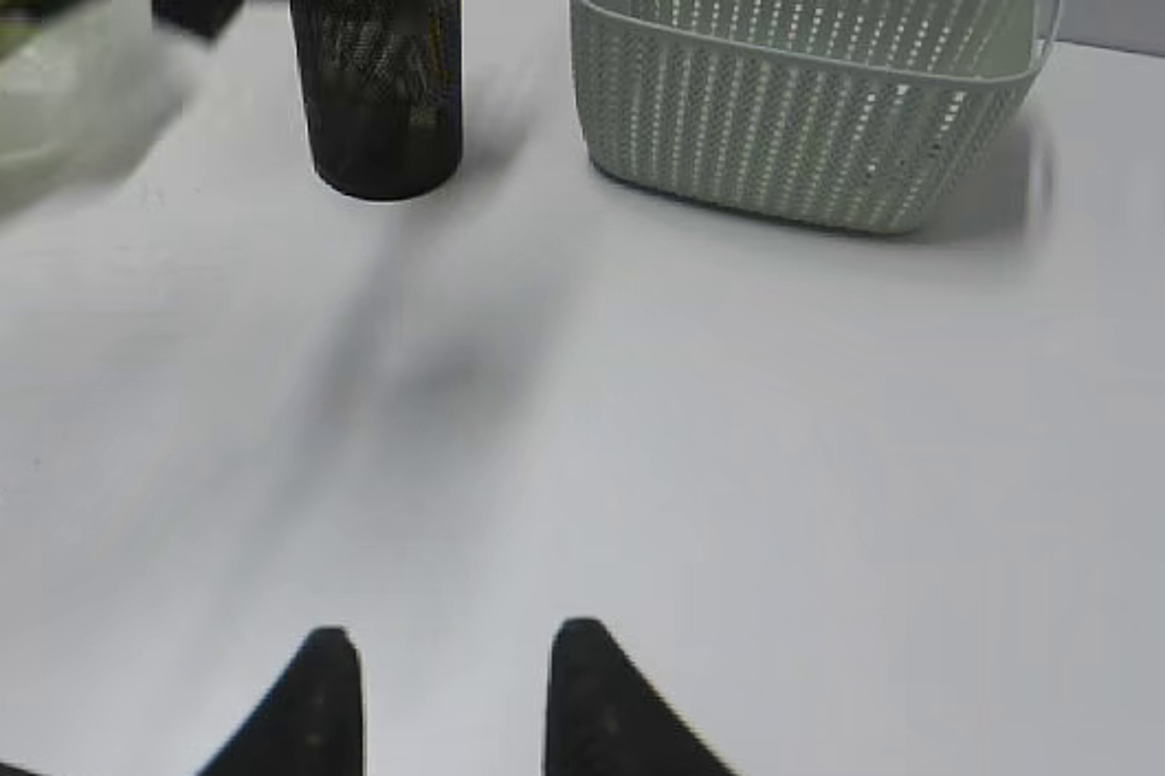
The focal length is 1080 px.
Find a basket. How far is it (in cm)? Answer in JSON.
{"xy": [812, 111], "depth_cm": 43.2}
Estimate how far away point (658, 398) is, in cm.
42.3
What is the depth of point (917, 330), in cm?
44.4
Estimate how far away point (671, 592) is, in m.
0.37
